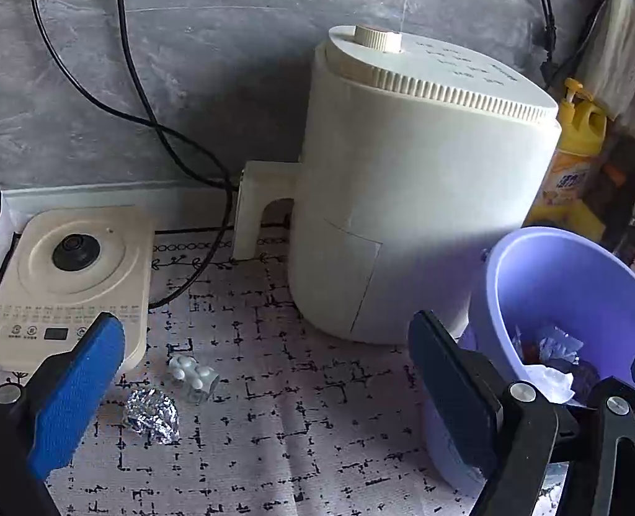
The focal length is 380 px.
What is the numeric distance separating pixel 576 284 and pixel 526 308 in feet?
0.172

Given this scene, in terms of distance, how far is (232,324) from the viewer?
367 mm

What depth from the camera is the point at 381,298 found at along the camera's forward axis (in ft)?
1.034

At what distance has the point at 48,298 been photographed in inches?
12.12

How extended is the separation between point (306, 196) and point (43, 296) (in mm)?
277

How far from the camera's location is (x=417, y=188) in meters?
0.244

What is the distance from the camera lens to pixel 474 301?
22.3 centimetres

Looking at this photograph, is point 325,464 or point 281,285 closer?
point 325,464

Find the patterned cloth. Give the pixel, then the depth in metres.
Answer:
[265,483], 0.261 metres

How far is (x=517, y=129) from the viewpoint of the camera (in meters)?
0.215

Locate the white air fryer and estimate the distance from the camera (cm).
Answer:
(412,198), 24.9 cm

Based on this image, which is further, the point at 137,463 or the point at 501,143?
the point at 137,463

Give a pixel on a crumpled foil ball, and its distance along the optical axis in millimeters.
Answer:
[150,415], 245 millimeters

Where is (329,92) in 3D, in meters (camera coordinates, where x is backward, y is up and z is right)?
(-0.242, 0.111, 0.010)

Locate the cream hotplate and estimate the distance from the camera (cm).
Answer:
(65,280), 32.8 cm

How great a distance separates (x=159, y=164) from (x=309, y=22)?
0.789 feet

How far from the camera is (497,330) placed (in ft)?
0.629

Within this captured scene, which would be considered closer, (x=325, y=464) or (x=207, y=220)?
(x=325, y=464)

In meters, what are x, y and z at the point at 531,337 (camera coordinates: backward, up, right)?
(-0.313, -0.079, 0.202)

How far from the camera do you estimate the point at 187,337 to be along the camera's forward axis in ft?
1.136

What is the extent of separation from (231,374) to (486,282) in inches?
8.95
